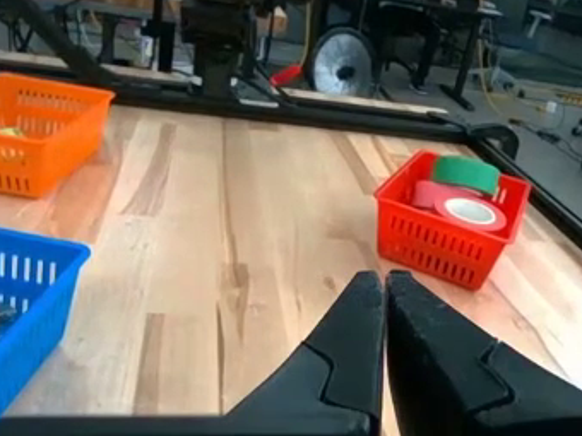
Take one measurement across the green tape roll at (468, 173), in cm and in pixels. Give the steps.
True size ≈ 5.9 cm
Edges: (435, 165), (497, 181)
Apparent size = √((497 - 435)² + (181 - 165)²) = 64 px
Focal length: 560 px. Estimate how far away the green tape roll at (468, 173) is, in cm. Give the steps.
Depth = focal length · true size / apparent size = 560 · 5.9 / 64 = 51.6 cm
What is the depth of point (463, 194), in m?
0.503
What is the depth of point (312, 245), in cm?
48.0
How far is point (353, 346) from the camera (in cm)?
7.4
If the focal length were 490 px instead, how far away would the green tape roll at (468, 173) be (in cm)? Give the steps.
Depth = focal length · true size / apparent size = 490 · 5.9 / 64 = 45.2 cm
